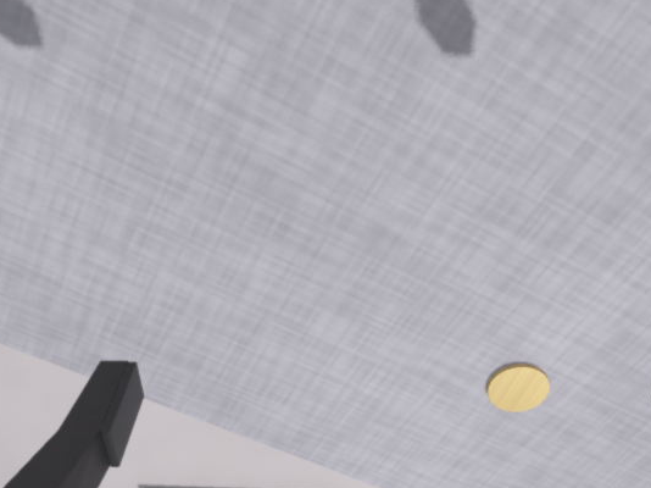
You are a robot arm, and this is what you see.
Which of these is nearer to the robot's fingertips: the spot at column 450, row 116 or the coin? spot at column 450, row 116
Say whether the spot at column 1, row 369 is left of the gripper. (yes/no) yes
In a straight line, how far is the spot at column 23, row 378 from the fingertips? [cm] 18.9
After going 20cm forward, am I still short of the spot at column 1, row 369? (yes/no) no
